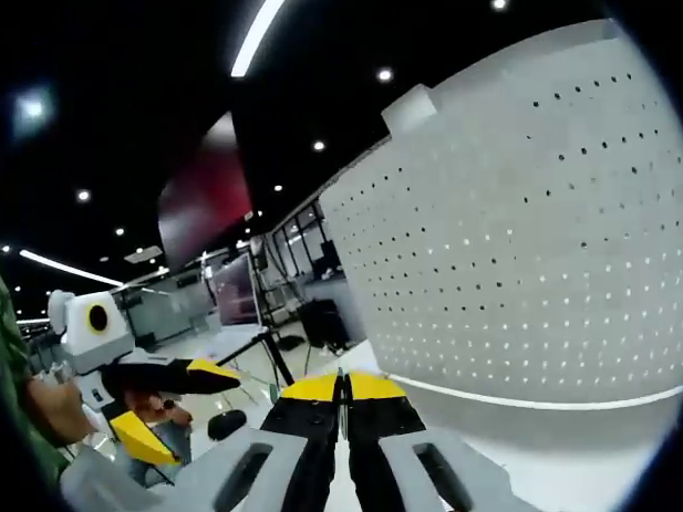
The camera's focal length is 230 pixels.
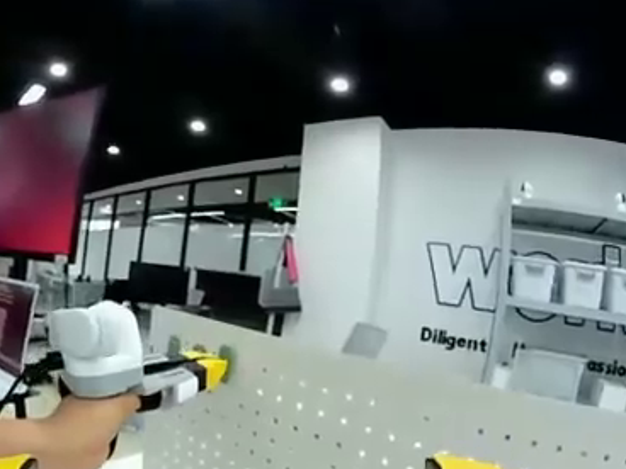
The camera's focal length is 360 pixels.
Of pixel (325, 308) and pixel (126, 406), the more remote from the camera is pixel (325, 308).
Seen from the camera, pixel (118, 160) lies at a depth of 5100 mm.
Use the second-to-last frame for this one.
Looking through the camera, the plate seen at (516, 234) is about 177 mm away.
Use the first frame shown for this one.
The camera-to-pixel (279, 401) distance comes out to 72 mm.
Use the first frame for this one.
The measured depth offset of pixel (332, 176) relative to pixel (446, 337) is 4515 mm.
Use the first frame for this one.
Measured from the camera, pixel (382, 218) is 315 mm away.
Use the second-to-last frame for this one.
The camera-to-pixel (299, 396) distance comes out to 77 mm.
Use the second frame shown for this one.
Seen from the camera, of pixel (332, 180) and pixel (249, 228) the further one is pixel (249, 228).
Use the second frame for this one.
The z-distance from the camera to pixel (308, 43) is 2680 mm.
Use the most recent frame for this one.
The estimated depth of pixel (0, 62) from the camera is 2135 mm.
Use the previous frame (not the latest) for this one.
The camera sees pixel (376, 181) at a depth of 301 mm.
